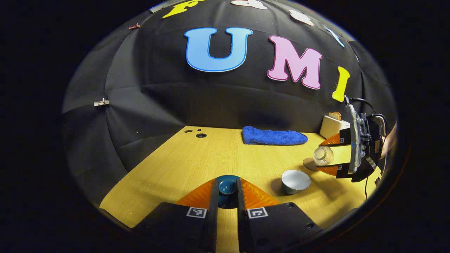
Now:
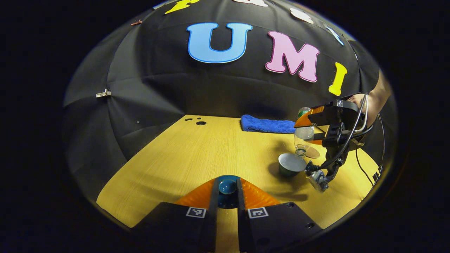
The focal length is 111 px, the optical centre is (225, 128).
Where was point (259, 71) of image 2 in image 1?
[261, 79]
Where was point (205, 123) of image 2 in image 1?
[205, 135]
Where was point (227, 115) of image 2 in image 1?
[228, 127]
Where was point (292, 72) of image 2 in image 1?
[295, 80]
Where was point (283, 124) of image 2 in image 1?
[287, 135]
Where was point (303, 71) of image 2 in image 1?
[306, 78]
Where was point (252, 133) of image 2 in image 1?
[254, 146]
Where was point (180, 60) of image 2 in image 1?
[178, 68]
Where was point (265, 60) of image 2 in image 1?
[267, 68]
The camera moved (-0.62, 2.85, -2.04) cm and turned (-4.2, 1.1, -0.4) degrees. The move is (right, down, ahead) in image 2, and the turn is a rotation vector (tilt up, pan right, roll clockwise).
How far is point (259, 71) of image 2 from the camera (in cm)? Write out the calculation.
Match in image 1: (261, 79)
Lens distortion: too large to triangulate
Estimated depth ≈ 48.7 cm
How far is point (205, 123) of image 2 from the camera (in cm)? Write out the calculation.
Match in image 1: (205, 135)
Lens distortion: small
With the camera's turn undone = (205, 135) rotated by (4.2, -1.1, 0.4) degrees = (203, 127)
Shift in y = 127 - 123 = 4 px, too small to triangulate
Estimated depth ≈ 58.7 cm
